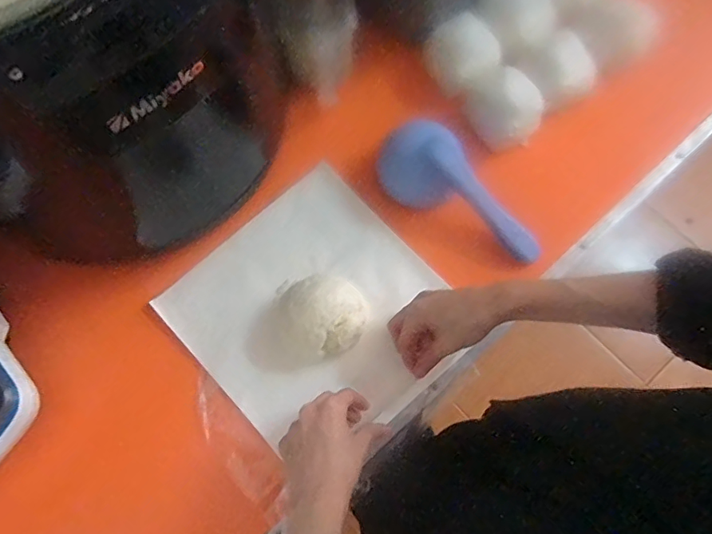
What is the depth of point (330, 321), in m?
0.49
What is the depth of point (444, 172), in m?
0.51
